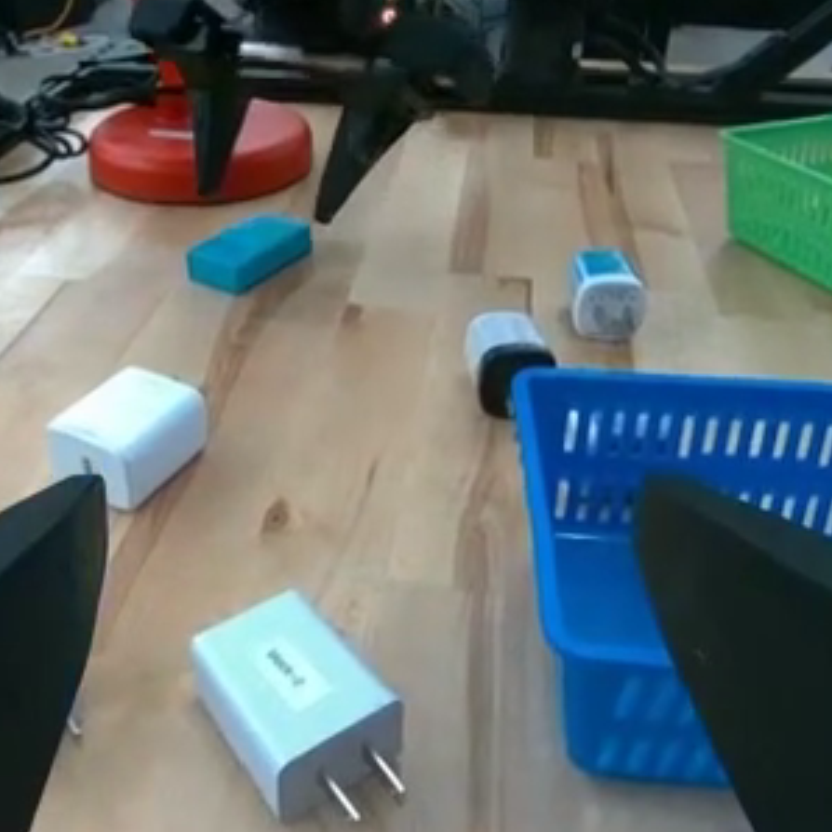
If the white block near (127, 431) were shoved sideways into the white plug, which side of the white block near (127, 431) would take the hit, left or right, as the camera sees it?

Right.

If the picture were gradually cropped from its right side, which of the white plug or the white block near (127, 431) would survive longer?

The white block.

